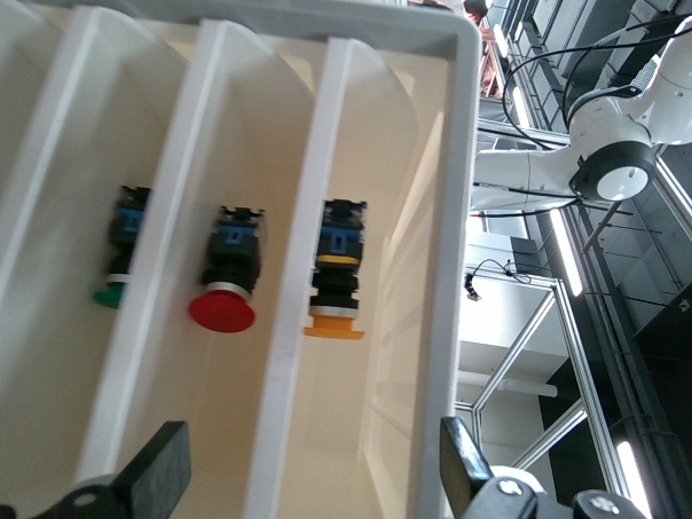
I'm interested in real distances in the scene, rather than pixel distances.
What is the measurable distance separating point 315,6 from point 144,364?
0.616ft

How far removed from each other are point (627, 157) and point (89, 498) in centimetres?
71.4

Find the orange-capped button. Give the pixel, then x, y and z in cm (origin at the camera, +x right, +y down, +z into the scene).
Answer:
(338, 275), at (-0.4, 0.9, 24.6)

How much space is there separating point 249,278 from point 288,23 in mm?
143

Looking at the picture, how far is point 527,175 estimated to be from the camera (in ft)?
2.33

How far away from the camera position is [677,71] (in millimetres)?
556

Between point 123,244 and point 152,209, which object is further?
point 123,244

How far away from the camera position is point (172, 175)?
0.665 feet

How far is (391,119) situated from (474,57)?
73mm

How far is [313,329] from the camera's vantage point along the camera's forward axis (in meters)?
0.24

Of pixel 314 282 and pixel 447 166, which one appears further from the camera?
pixel 314 282

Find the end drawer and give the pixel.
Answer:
[416, 315]

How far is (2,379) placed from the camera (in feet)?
0.65

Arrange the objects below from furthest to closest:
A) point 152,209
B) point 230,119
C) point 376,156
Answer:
point 376,156 > point 230,119 > point 152,209

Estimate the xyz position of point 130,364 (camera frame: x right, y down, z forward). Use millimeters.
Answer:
(-88, 43, 179)

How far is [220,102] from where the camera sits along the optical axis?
9.50 inches

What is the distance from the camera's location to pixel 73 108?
0.730 feet

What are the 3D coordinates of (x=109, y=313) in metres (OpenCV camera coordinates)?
(-0.153, 0.035, 0.285)

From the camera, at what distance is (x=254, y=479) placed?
165 millimetres
